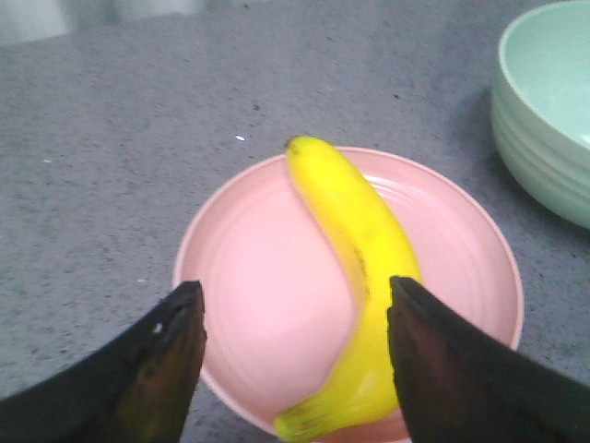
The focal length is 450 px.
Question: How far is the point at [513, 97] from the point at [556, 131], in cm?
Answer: 3.7 cm

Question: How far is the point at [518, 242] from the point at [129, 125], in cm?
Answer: 31.2 cm

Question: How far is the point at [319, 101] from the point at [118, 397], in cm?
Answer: 36.5 cm

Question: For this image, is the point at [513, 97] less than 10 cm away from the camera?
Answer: Nope

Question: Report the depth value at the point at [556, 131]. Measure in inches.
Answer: 9.3 in

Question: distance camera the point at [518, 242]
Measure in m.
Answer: 0.308 m

